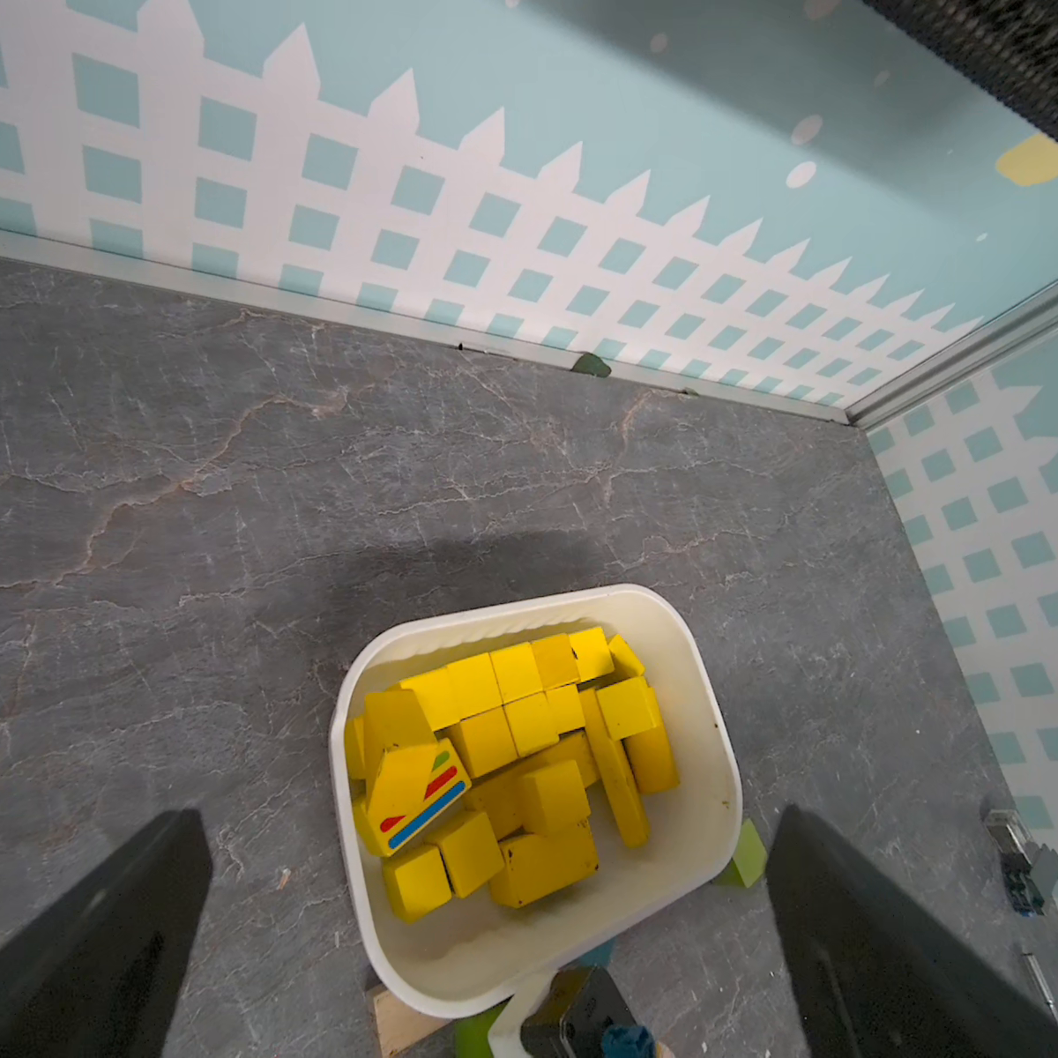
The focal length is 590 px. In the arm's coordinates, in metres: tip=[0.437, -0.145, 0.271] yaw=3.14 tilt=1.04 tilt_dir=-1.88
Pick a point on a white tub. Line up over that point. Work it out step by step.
White tub: at (454, 960)
Spot straight below the gripper: (253, 852)
Error right in the image ≈ 0.101 m
Error up in the image ≈ -0.046 m
Image right, in the arm's axes = (cos(yaw), sin(yaw)) = (cos(3.14), sin(3.14)) = (-1.000, 0.002)
Image up, in the arm's axes = (-sin(yaw), cos(yaw)) = (-0.002, -1.000)
Move = error right × image right + error up × image up = 0.101 × (-1.000, 0.002) + (-0.046) × (-0.002, -1.000) = (-0.101, 0.046) m
Goal = tip + move = (0.437, -0.145) + (-0.101, 0.046) = (0.336, -0.099) m
Distance to move = √((-0.101)² + 0.046²) = 0.111 m
Lined up before moving (within 0.02 m)? 0.111 ≥ 0.02, so no
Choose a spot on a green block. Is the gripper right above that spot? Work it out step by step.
Green block: at (748, 872)
Spot straight below the gripper: (253, 852)
Error right in the image ≈ 0.307 m
Error up in the image ≈ -0.014 m
Image right, in the arm's axes = (cos(yaw), sin(yaw)) = (cos(3.14), sin(3.14)) = (-1.000, 0.002)
Image up, in the arm's axes = (-sin(yaw), cos(yaw)) = (-0.002, -1.000)
Move = error right × image right + error up × image up = 0.307 × (-1.000, 0.002) + (-0.014) × (-0.002, -1.000) = (-0.307, 0.015) m
Goal = tip + move = (0.437, -0.145) + (-0.307, 0.015) = (0.130, -0.130) m
Distance to move = √((-0.307)² + 0.015²) = 0.307 m
Lined up (within 0.02 m)? 0.307 ≥ 0.02, so no
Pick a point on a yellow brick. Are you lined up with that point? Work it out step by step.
Yellow brick: at (548, 861)
Spot straight below the gripper: (253, 852)
Error right in the image ≈ 0.153 m
Error up in the image ≈ -0.006 m
Image right, in the arm's axes = (cos(yaw), sin(yaw)) = (cos(3.14), sin(3.14)) = (-1.000, 0.002)
Image up, in the arm's axes = (-sin(yaw), cos(yaw)) = (-0.002, -1.000)
Move = error right × image right + error up × image up = 0.153 × (-1.000, 0.002) + (-0.006) × (-0.002, -1.000) = (-0.153, 0.006) m
Goal = tip + move = (0.437, -0.145) + (-0.153, 0.006) = (0.284, -0.139) m
Distance to move = √((-0.153)² + 0.006²) = 0.153 m
Lined up (within 0.02 m)? 0.153 ≥ 0.02, so no
